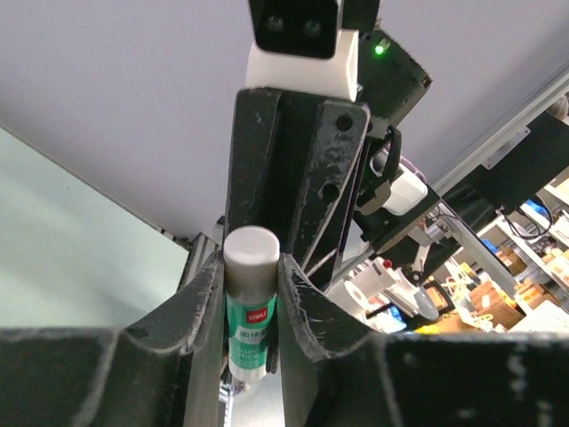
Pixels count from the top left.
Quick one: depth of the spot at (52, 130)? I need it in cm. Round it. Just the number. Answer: 74
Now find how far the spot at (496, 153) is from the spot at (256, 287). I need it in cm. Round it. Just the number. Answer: 91
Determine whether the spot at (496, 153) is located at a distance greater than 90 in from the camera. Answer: no
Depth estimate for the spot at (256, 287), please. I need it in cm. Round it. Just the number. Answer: 13
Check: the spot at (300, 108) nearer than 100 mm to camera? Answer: no
